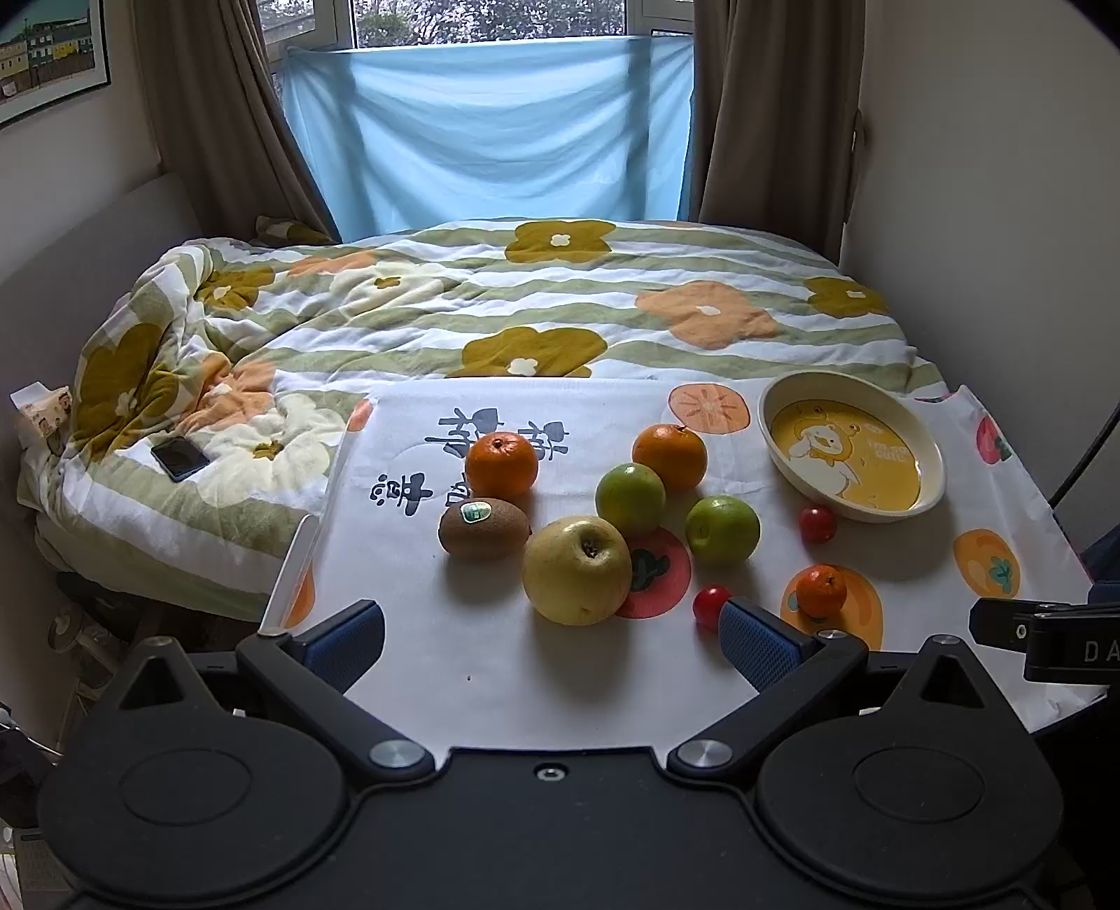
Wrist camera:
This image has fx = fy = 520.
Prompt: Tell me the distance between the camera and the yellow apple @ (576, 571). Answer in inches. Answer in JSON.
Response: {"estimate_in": 12.2}

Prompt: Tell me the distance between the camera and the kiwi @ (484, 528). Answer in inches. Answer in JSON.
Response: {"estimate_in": 14.3}

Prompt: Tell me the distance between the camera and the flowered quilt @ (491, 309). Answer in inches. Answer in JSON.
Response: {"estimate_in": 40.7}

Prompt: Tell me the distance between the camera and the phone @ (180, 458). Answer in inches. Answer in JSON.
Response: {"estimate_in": 29.5}

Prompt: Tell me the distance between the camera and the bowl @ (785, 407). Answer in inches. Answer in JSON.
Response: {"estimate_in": 19.1}

